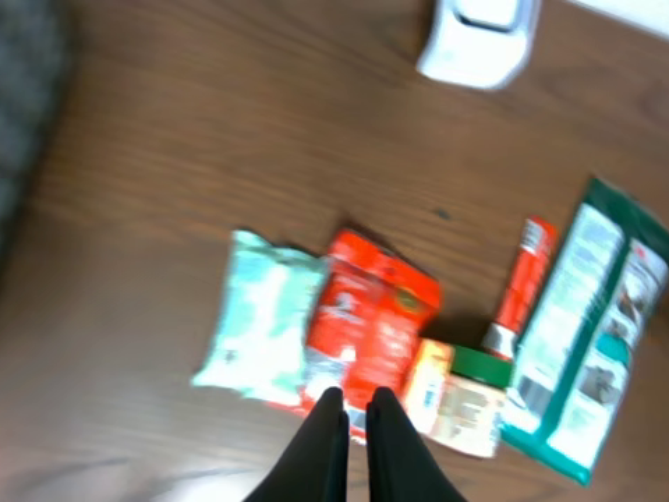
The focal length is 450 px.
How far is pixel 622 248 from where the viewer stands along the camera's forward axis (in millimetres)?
477

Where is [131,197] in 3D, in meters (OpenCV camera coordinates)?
(-0.169, -0.045, 0.385)

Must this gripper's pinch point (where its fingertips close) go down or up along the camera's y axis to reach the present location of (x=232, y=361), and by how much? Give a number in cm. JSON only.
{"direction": "down", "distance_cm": 5.5}

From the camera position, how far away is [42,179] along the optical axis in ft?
1.217

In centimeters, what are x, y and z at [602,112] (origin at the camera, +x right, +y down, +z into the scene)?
(30.6, -15.8, 50.0)

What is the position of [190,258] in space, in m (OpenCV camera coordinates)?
(-0.122, 0.007, 0.391)

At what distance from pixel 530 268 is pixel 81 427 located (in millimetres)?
429

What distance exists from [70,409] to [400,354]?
269 millimetres

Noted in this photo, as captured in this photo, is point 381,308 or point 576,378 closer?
point 381,308

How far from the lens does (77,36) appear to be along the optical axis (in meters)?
0.386

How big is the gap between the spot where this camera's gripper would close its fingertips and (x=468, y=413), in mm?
310

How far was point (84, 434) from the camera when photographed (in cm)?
36.4

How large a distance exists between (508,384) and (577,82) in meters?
0.348

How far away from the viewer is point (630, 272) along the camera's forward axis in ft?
1.552

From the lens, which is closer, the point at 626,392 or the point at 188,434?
the point at 188,434

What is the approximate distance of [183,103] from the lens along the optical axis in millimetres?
400

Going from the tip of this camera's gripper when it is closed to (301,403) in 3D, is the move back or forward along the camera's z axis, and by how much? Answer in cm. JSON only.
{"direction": "forward", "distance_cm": 28.4}

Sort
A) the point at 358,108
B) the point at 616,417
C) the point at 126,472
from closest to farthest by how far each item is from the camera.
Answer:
the point at 126,472
the point at 358,108
the point at 616,417

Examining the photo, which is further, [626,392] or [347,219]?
[626,392]

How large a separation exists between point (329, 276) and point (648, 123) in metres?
0.431

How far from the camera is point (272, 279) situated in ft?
1.242

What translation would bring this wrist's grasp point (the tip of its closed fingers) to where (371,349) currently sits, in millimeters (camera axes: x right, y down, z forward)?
(29, 49, 287)

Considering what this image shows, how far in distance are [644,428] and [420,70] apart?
0.457 meters

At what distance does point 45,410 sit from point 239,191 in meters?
0.231

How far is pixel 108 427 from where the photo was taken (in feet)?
1.207

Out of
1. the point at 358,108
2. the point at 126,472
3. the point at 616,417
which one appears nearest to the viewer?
the point at 126,472

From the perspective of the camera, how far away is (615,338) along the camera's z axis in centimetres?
45.9
